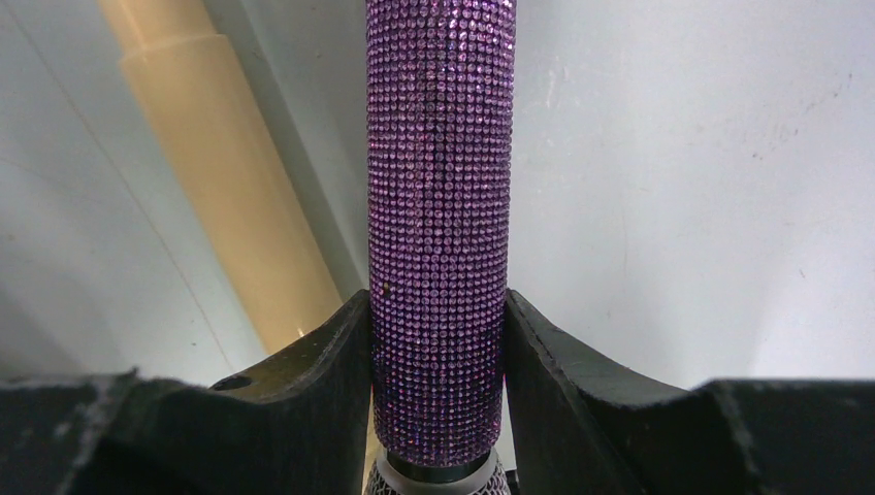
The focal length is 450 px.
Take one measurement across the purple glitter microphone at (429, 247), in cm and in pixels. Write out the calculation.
Real size ≈ 3.8 cm
Endpoints: (368, 247), (507, 247)
Apparent size = 507 - 368 = 139 px
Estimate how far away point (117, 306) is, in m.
0.188
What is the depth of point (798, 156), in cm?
16.8
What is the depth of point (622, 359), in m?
0.215
